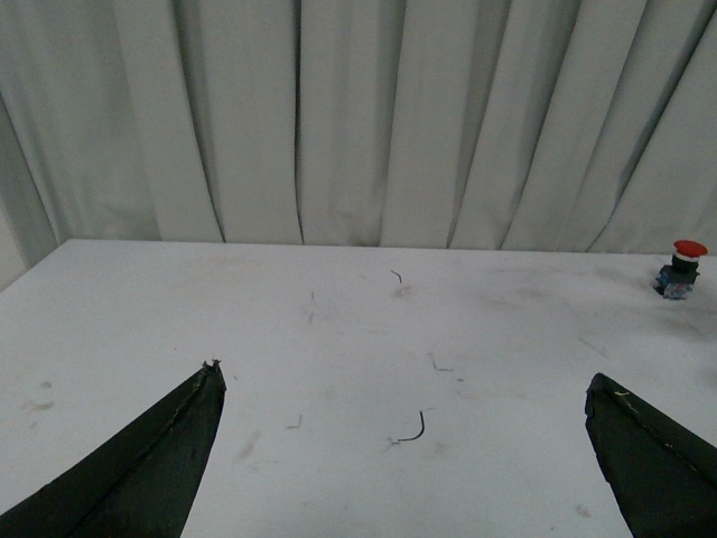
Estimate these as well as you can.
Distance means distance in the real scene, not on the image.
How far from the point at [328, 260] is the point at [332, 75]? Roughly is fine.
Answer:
25 cm
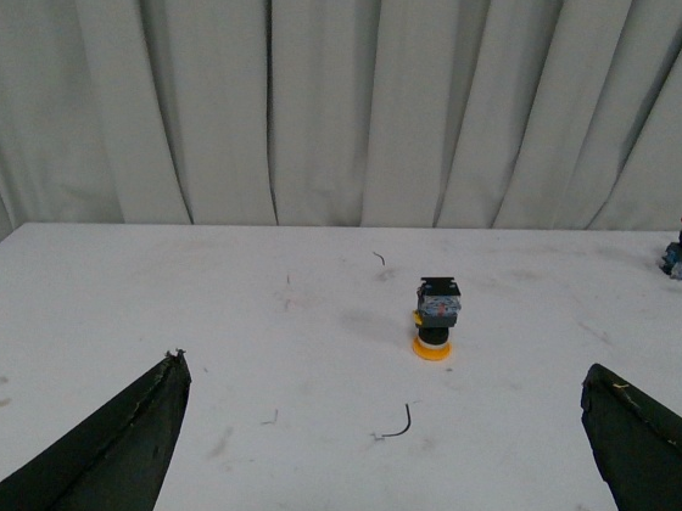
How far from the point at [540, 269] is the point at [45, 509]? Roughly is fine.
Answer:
63 cm
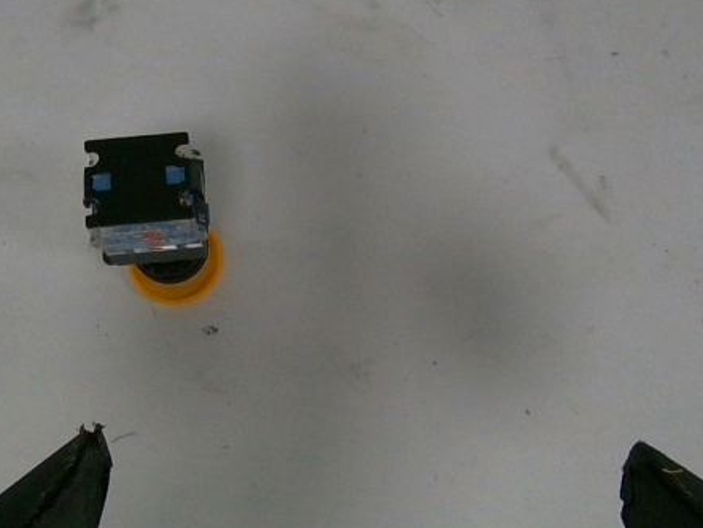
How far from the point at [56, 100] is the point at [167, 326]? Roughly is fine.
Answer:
12 cm
